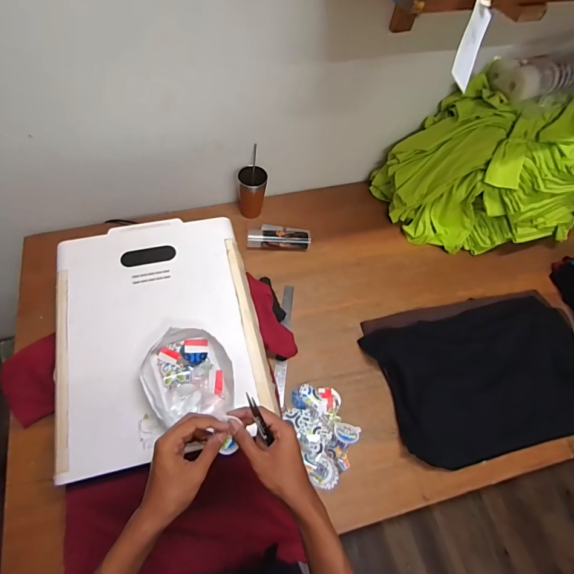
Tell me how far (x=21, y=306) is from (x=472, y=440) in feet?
3.798

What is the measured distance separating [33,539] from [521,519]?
1836mm

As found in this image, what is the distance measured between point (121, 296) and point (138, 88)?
0.509m

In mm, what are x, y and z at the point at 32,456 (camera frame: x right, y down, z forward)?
(-557, 369, 733)

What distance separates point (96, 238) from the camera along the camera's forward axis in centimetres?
79.2

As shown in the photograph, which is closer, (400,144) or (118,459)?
(118,459)

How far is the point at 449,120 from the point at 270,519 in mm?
1071

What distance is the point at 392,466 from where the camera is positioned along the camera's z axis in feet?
2.720

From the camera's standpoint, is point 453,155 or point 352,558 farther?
point 352,558

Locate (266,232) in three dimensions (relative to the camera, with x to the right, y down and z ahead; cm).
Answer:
(-6.6, -15.9, 103.9)

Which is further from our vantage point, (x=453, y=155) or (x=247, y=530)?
(x=453, y=155)

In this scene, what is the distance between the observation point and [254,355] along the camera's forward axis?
2.387 feet

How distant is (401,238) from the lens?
1144mm

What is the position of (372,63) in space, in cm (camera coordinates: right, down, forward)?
(21.2, -57.6, 94.0)

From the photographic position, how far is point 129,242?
803 millimetres

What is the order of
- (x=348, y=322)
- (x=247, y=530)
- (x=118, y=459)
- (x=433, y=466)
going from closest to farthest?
1. (x=118, y=459)
2. (x=247, y=530)
3. (x=433, y=466)
4. (x=348, y=322)

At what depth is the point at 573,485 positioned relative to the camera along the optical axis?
1756 millimetres

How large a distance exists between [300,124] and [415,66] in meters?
0.318

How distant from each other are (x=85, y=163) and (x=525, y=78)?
1.164m

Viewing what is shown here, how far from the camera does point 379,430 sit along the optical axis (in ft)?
2.831

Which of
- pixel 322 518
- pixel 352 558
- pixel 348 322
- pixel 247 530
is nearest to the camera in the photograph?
pixel 322 518

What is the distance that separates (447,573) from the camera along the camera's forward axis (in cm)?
150.8

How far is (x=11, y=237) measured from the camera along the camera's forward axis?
1475mm
